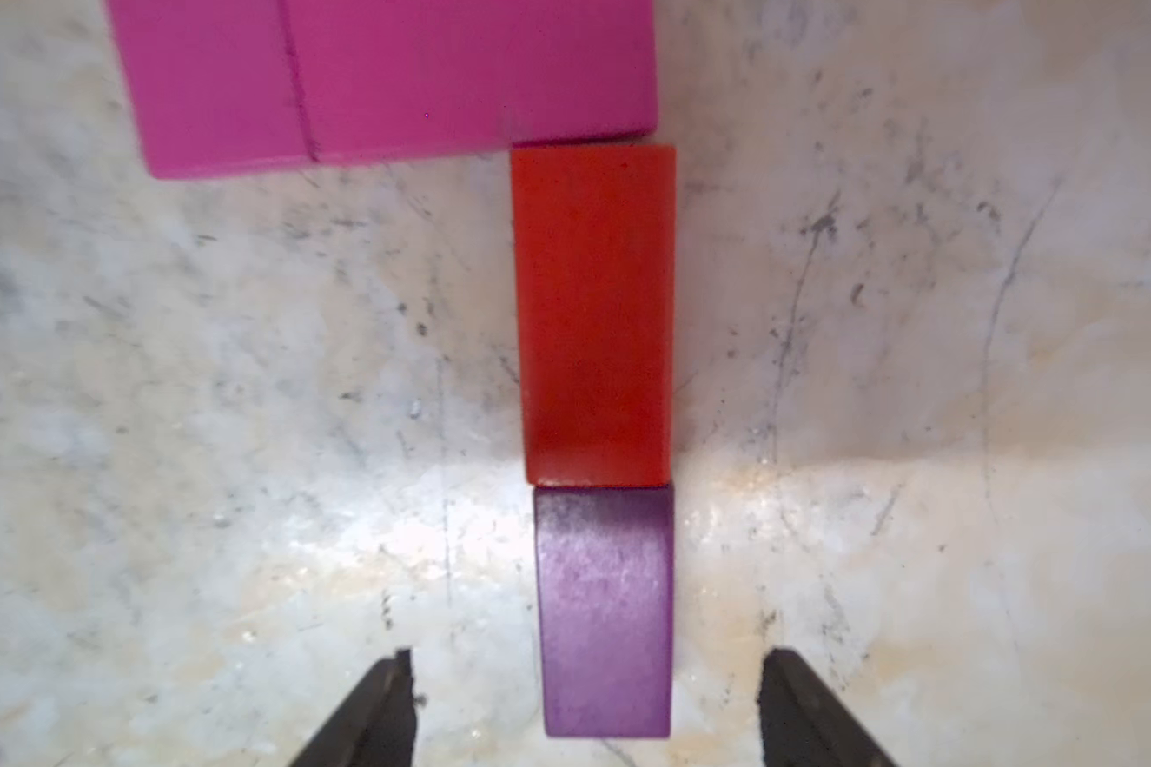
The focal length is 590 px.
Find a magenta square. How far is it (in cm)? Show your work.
Position in the image: (195, 23)
Edge pixels: (128, 86), (291, 59)
Size in pixels = √((291 − 128)² + (86 − 59)²) = 165 px
Real size ≈ 3.0 cm
Distance from the camera = focal length × real size / size in pixels = 590 × 3.0 / 165 = 10.7 cm
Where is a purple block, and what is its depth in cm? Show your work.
Position in the image: (600, 529)
Edge pixels: (539, 611), (672, 611)
Size in pixels = 672 − 539 = 133 px
Real size ≈ 2.9 cm
Distance from the camera = focal length × real size / size in pixels = 590 × 2.9 / 133 = 12.9 cm
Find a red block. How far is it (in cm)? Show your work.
Position in the image: (594, 196)
Edge pixels: (593, 145), (593, 486)
Size in pixels = 486 − 145 = 341 px
Real size ≈ 6.1 cm
Distance from the camera = focal length × real size / size in pixels = 590 × 6.1 / 341 = 10.6 cm
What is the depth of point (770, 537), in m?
0.136
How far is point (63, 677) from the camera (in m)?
0.153
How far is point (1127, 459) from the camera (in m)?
0.128
